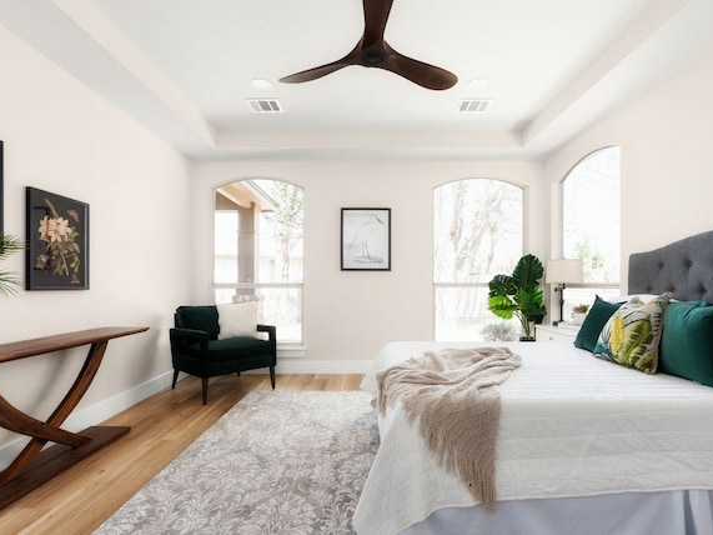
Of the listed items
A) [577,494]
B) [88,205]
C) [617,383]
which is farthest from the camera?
[88,205]

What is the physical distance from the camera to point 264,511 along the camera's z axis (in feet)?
6.41

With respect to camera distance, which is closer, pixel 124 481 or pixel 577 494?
pixel 577 494

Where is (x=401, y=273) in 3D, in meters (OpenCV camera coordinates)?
(0.54, 0.07, 4.83)

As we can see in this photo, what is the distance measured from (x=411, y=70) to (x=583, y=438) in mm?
2084

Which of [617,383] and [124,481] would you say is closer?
[617,383]

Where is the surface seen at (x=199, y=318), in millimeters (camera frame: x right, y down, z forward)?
(-1612, 520, 4220)

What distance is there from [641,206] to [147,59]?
394 cm

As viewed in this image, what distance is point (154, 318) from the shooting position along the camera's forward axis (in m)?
4.05

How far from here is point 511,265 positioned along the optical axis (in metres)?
4.88

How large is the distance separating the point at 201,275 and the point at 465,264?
3.19 metres

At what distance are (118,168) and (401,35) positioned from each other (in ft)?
8.37

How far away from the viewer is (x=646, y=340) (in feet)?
6.91

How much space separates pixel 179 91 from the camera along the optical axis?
3.60m

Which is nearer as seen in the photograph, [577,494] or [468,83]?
[577,494]

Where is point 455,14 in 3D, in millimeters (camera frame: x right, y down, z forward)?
(619, -1581, 2516)

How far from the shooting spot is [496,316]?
4903mm

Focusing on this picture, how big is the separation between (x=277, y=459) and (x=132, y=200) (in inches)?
104

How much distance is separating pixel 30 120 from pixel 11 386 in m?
1.64

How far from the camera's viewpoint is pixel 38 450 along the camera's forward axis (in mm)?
2374

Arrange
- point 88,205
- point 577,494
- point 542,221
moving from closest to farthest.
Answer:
point 577,494
point 88,205
point 542,221

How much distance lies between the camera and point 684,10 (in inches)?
83.6

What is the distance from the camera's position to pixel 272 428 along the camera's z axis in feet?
9.97
